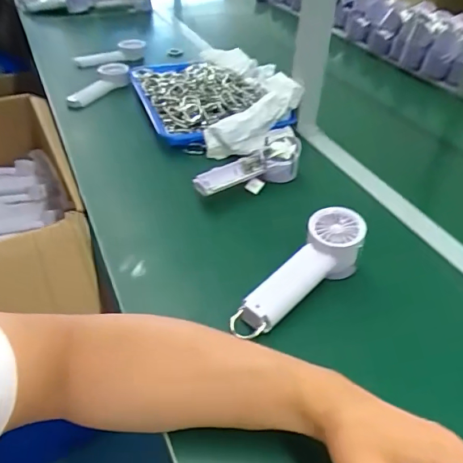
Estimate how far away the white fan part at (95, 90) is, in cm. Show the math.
Edges: (66, 100), (129, 68)
Real span ≈ 15.1 cm
Apparent span = √((129 - 66)² + (100 - 68)²) = 71 px
Focal length ≈ 450 px
Depth = focal length × real span / apparent span = 450 × 15.1 / 71 = 95.7 cm
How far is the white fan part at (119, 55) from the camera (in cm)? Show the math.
Edges: (73, 58), (145, 49)
Real span ≈ 17.1 cm
Apparent span = √((145 - 73)² + (58 - 49)²) = 73 px
Depth = focal length × real span / apparent span = 450 × 17.1 / 73 = 105.4 cm
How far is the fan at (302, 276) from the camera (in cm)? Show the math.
Edges: (351, 209), (246, 339)
Real span ≈ 18.7 cm
Apparent span = √((351 - 246)² + (339 - 209)²) = 167 px
Depth = focal length × real span / apparent span = 450 × 18.7 / 167 = 50.4 cm
